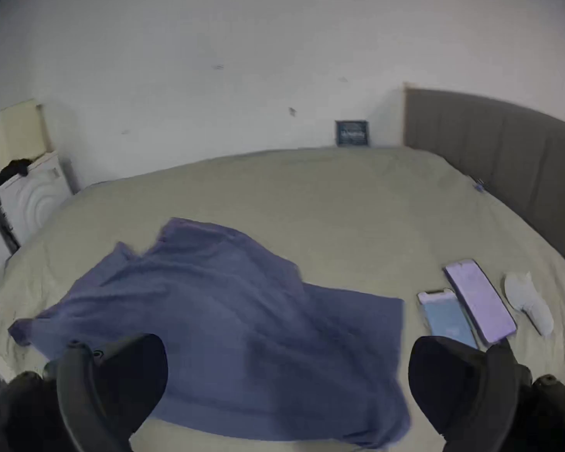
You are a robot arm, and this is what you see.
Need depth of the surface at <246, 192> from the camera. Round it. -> 63 centimetres.
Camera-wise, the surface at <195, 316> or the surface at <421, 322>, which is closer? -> The surface at <421, 322>.
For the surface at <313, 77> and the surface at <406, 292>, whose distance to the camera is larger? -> The surface at <313, 77>.
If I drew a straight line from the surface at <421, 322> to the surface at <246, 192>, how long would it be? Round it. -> 54 centimetres.
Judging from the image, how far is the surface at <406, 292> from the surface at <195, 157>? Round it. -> 117 centimetres.
